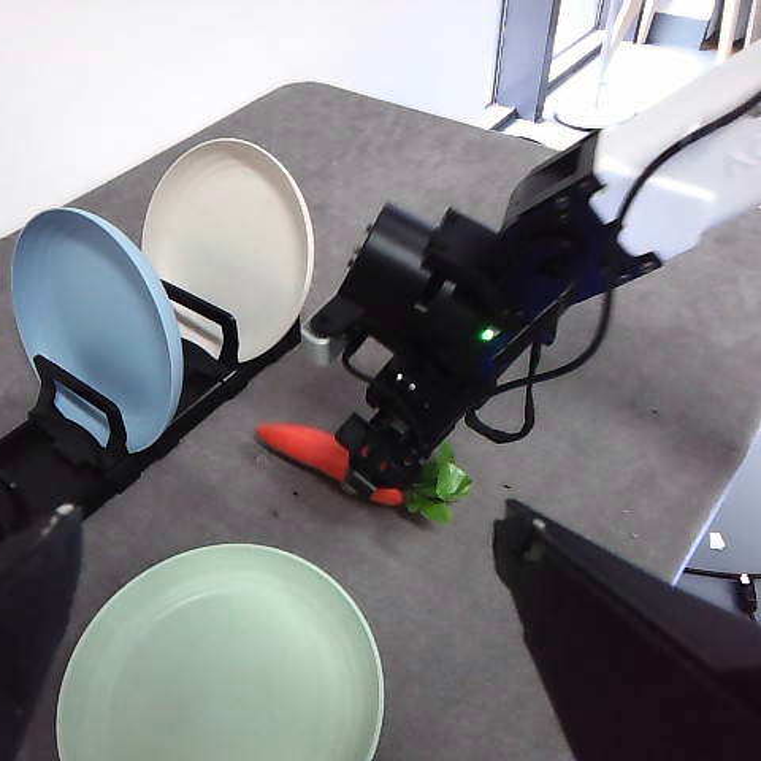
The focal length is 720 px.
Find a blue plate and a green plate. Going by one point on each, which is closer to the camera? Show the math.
Blue plate: pixel (94, 309), depth: about 60.3 cm
Green plate: pixel (235, 653), depth: about 48.7 cm
Comparison: 48.7 < 60.3
Closer to the camera: green plate
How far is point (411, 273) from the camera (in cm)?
40.6
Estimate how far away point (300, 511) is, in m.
0.570
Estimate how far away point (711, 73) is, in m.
0.335
